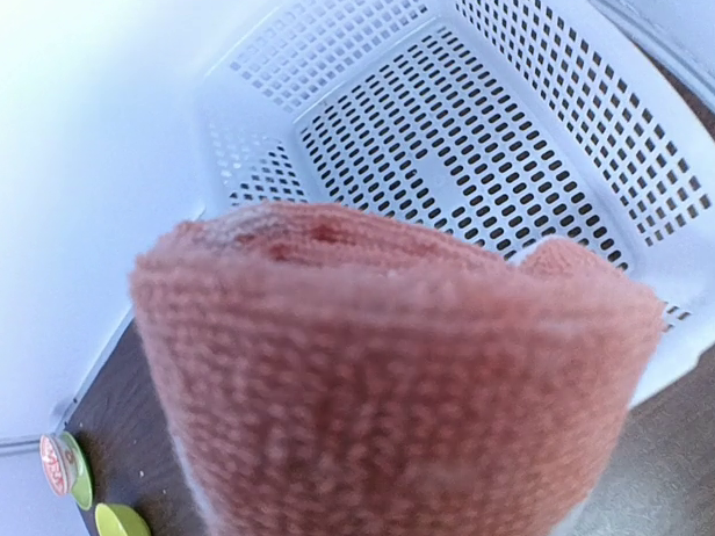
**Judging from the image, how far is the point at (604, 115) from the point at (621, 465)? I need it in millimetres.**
Approximately 234 mm.

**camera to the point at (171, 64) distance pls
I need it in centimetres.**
Approximately 27 cm.

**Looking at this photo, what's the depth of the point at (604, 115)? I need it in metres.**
Approximately 0.19 m.

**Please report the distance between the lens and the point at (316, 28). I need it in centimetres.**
Approximately 29 cm.

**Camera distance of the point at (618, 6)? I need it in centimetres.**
Approximately 26 cm.

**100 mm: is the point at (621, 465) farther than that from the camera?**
Yep.

